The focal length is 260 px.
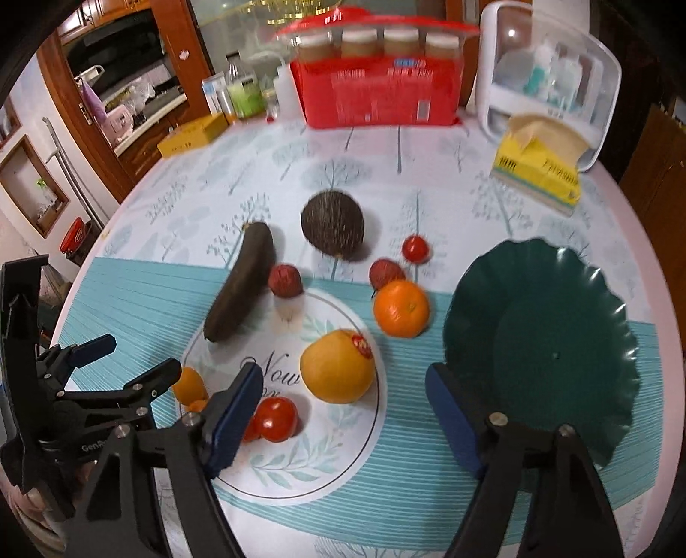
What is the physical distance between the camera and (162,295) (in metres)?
0.273

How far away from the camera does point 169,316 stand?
25.6 cm

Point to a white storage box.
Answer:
(553, 82)

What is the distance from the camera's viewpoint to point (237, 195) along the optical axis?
346 millimetres

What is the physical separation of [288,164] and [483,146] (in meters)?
0.331

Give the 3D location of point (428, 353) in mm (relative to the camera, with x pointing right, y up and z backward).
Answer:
(69, -48, -205)

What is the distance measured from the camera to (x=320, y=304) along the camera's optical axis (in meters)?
0.240

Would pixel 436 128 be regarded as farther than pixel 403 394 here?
Yes

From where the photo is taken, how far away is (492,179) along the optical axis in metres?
0.303

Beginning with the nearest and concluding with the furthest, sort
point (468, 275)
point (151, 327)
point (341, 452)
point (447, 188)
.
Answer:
point (341, 452) < point (468, 275) < point (151, 327) < point (447, 188)

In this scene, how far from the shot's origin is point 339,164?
349 millimetres

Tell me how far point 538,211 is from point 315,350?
12.98 inches

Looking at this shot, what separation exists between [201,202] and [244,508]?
1.343ft

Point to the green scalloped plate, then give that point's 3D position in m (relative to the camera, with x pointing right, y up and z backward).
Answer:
(553, 344), at (0.194, -0.045, -0.183)

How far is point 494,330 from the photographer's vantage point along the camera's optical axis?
0.659 ft

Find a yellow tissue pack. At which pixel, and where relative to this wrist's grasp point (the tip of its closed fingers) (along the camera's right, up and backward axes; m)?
[538, 172], offset (0.254, 0.198, -0.116)

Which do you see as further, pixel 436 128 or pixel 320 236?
pixel 436 128

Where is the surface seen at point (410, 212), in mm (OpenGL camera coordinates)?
(76, 95, -285)

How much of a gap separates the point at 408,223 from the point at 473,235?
7.4 centimetres

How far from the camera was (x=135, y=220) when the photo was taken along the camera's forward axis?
14.93 inches
